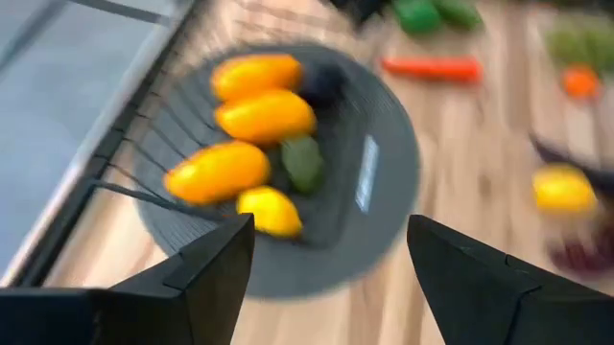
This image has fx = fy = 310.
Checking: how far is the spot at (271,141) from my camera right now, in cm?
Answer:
37 cm.
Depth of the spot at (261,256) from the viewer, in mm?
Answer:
348 mm.
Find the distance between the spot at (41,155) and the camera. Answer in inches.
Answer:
49 in.
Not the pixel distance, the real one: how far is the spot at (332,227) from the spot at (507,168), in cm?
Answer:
25 cm.
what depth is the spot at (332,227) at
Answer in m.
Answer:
0.37 m.
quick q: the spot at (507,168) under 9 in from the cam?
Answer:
Nope.
